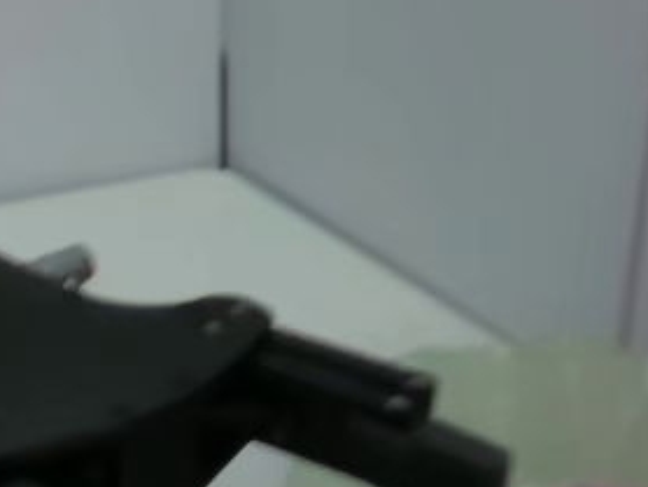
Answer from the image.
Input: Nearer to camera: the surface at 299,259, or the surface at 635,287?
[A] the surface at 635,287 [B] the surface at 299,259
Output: A
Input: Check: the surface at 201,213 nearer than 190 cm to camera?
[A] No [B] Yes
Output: B
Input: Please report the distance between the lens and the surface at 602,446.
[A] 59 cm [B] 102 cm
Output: A
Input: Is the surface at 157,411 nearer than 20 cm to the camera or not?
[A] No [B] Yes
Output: A
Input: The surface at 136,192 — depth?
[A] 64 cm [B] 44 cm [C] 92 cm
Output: C
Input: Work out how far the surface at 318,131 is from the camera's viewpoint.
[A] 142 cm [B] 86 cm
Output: B
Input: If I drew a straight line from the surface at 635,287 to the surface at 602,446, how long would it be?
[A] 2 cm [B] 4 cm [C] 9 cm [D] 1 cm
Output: C
